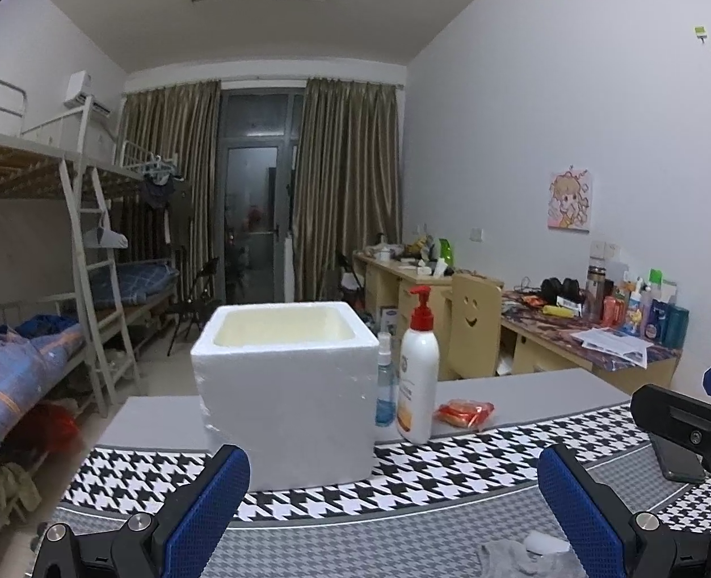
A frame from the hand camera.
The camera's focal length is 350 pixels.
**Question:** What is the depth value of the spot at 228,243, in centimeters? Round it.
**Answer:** Around 378 centimeters.

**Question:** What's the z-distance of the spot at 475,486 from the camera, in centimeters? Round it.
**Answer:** It's roughly 32 centimeters from the lens.

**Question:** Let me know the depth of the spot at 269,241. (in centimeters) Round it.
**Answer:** Close to 387 centimeters.

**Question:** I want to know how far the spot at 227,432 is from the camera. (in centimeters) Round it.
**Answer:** Close to 29 centimeters.

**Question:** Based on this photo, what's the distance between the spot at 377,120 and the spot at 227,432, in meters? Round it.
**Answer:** Close to 4.00 meters.

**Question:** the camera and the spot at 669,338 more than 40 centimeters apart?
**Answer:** Yes

